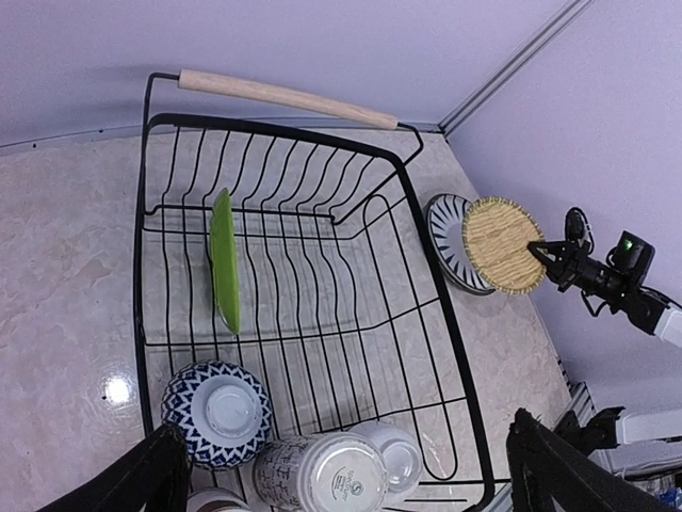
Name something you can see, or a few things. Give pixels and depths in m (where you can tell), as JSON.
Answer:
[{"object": "white mug", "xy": [320, 475], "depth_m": 0.259}, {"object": "rack", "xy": [427, 267]}]

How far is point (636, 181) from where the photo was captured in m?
0.587

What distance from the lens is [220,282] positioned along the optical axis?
328 millimetres

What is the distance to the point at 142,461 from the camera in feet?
0.233

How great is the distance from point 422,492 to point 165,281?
43.3 cm

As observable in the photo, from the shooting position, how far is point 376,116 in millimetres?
400

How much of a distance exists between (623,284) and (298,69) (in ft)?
2.101

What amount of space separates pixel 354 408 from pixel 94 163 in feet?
1.528

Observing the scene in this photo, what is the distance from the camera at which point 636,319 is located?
47.8 cm

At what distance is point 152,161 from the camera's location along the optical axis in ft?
1.500

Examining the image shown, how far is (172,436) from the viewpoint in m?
0.087

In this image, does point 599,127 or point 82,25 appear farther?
point 599,127

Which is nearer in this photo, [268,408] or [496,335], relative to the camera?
[268,408]

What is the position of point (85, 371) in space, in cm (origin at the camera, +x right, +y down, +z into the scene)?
(-26.6, 11.9, 31.6)

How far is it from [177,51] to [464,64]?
567 millimetres

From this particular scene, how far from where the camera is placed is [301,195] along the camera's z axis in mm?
561

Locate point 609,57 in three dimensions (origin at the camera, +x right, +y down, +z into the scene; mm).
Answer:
(551, -412, 563)
